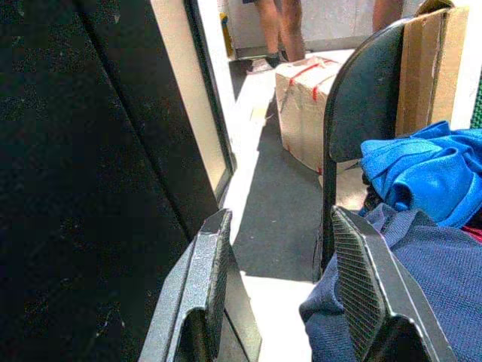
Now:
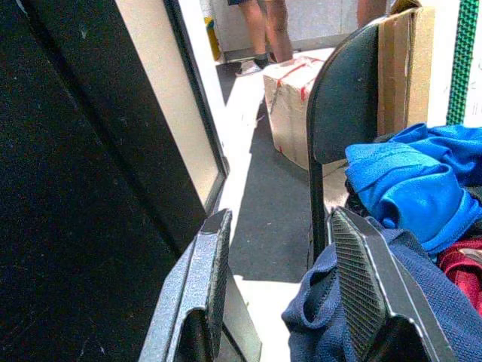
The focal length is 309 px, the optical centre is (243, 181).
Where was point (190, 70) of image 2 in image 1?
[204, 64]
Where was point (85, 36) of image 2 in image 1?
[117, 21]
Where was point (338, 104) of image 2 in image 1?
[357, 103]
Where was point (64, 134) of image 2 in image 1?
[99, 112]
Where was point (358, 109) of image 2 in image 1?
[376, 109]
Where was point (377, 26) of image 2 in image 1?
[403, 26]
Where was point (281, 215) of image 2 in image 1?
[286, 213]
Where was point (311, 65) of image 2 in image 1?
[324, 66]
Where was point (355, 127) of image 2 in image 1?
[373, 125]
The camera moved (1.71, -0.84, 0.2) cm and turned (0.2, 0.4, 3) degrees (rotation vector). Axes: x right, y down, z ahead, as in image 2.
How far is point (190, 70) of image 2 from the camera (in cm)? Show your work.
Match in image 1: (204, 64)
Lens distortion: small
With the camera's turn undone = (204, 64) rotated by (-0.2, -0.4, -3) degrees = (196, 67)
Shift in x = 196 - 190 = 6 px, too small to triangulate
Depth by eye: about 97.7 cm
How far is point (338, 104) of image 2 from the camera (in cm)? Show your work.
Match in image 1: (357, 103)
Lens distortion: small
With the camera's turn undone = (357, 103) rotated by (-0.2, -0.4, -3) degrees = (350, 99)
Shift in x = 350 - 338 = 12 px
Pixels from centre = 350 - 243 = 107 px
Depth = (focal length * move right - pixels from centre * move ahead) / shift = (309 * 1.71 - 107 * 0.2) / 12 = (528.39 - 21.4) / 12 = 506.99 / 12 = 42.2 cm
